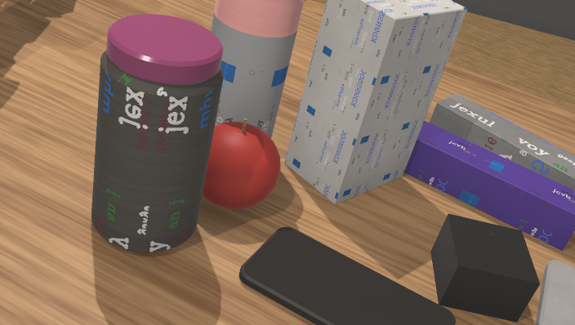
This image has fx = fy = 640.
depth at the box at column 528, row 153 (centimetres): 60.7
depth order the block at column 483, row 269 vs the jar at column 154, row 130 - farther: block
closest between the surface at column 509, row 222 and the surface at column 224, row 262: surface at column 224, row 262
